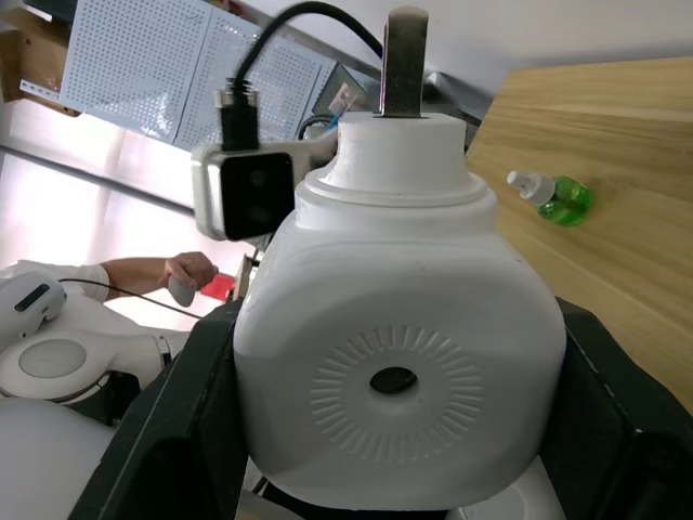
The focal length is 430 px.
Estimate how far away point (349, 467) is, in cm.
7.8
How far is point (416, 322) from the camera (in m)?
0.067
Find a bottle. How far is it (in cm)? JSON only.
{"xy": [561, 199], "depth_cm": 39.6}
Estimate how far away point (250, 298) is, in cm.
7.0
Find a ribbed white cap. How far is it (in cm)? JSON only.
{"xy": [537, 189], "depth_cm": 39.0}
